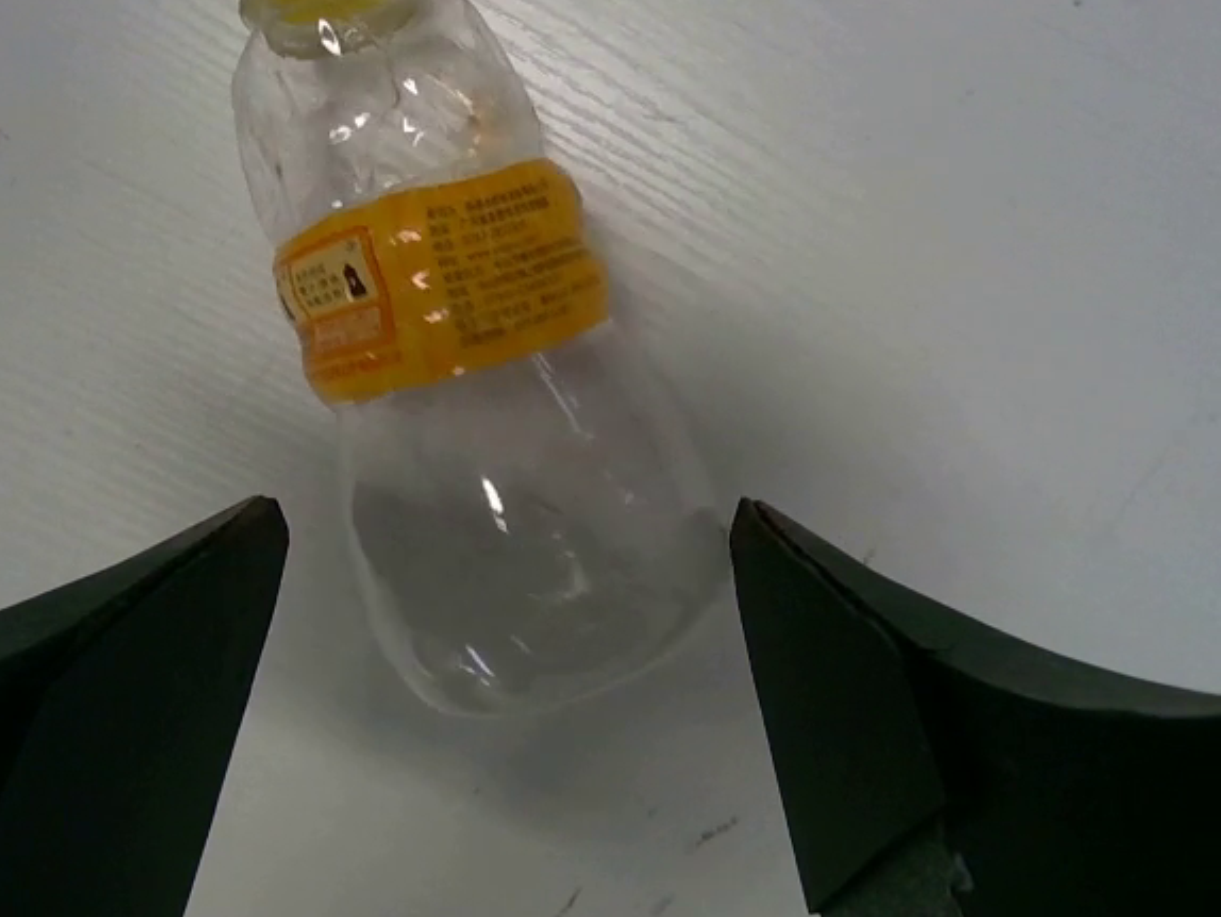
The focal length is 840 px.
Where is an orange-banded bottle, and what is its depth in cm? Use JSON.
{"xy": [537, 539], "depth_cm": 17.5}
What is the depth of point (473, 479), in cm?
17.3
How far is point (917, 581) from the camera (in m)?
0.194
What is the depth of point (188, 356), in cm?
18.3
